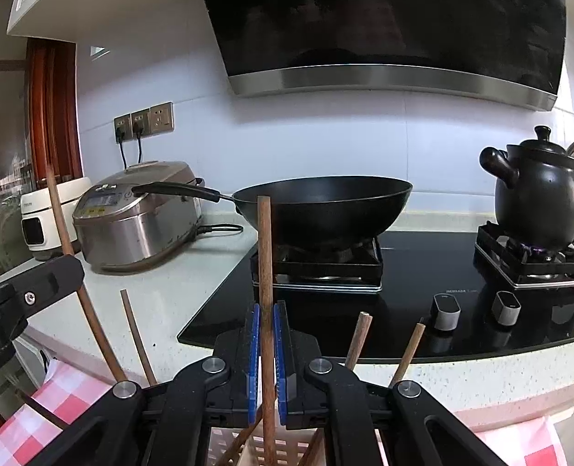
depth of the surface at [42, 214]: 22.8 inches
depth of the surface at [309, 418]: 2.6 inches
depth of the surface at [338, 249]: 17.4 inches
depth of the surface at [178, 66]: 28.4 inches
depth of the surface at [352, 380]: 2.9 inches
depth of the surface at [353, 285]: 16.8 inches
